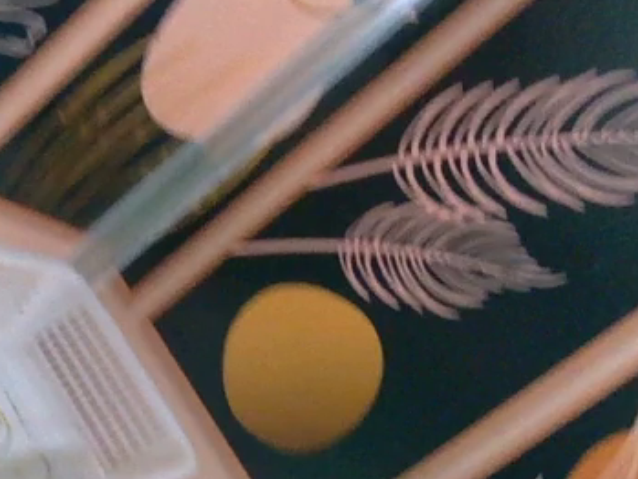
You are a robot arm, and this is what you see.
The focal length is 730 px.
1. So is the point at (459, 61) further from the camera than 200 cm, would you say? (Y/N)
N
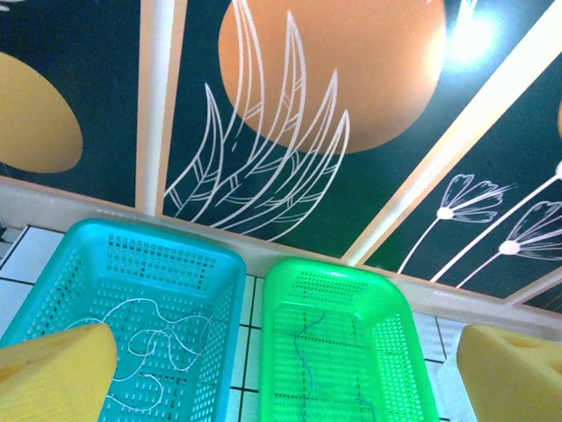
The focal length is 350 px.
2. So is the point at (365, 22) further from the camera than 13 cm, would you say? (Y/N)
Y
